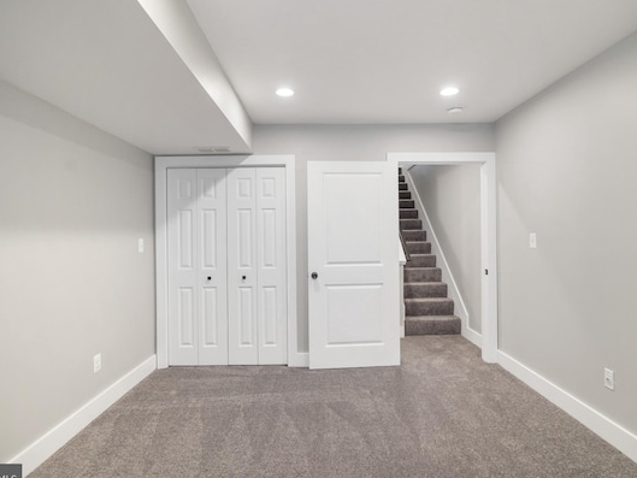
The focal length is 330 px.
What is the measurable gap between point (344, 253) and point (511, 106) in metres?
1.89

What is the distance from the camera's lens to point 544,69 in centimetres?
211

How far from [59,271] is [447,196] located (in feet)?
13.6

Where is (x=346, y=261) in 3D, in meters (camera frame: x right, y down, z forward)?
(0.26, 0.21, 3.08)

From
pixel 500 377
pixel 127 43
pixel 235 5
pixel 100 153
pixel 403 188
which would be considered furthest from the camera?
pixel 403 188

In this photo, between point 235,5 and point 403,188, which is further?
point 403,188

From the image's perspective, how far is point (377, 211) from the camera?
3.08 meters

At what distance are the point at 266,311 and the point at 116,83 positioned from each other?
2185 millimetres

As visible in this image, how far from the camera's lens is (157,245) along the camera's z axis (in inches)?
124

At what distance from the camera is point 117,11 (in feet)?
3.49

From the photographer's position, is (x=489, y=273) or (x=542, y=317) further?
(x=489, y=273)

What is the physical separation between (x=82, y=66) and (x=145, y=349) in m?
2.38

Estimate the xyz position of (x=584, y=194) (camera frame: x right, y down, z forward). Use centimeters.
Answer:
(170, -29, 208)

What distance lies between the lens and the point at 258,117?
115 inches

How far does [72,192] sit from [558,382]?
3521 millimetres

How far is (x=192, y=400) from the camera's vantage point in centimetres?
250

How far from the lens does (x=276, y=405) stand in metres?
2.40

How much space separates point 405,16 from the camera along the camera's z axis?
1570 mm

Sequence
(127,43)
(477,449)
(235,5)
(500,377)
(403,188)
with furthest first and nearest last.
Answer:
(403,188)
(500,377)
(477,449)
(235,5)
(127,43)

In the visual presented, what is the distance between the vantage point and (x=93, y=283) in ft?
7.56

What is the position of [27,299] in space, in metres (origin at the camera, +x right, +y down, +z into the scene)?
(-1.54, 0.32, 1.78)

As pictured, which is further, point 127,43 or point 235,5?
point 235,5

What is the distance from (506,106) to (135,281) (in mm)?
3457
